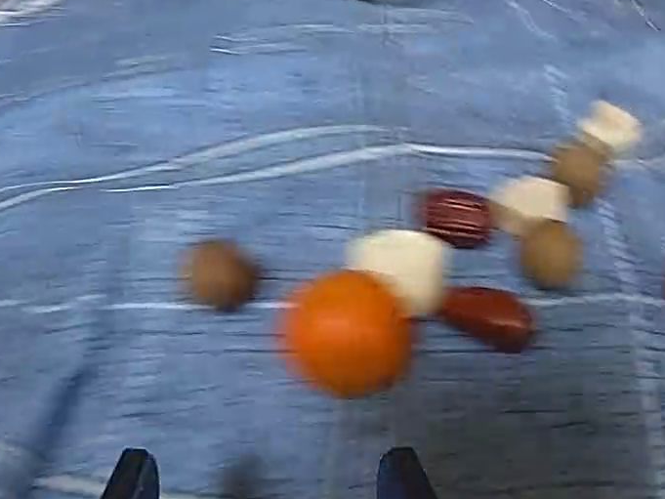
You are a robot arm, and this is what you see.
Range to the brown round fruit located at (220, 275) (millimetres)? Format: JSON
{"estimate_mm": 180}
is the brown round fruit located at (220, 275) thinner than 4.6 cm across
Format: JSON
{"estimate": true}
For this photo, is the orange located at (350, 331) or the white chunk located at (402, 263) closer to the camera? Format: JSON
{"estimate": "orange"}
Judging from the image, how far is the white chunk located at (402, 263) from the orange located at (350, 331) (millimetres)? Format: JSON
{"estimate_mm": 35}
